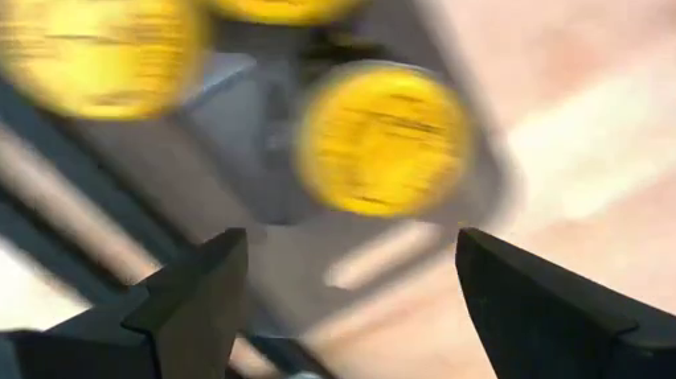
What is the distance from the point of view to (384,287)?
0.32m

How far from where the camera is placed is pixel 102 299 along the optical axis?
259 mm

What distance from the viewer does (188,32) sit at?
106 mm

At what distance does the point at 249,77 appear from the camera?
226 mm

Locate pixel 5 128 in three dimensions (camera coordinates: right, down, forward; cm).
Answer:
(-16.7, -3.1, 20.4)

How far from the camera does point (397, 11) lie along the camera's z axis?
222 millimetres

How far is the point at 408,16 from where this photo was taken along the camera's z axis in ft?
0.73

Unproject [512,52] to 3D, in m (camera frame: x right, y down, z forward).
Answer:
(0.097, -0.077, 0.242)

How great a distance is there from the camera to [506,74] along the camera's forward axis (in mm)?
248

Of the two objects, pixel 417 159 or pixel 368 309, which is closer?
pixel 417 159

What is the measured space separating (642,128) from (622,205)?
58 mm

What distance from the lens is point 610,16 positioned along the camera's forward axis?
24.1cm

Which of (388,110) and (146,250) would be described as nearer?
(388,110)

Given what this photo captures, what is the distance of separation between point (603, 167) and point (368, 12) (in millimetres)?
191

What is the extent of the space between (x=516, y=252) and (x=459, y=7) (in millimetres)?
175

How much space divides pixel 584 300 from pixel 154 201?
0.24m

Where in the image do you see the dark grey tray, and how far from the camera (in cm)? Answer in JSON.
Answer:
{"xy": [244, 147], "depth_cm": 24.5}

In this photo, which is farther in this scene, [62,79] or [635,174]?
[635,174]
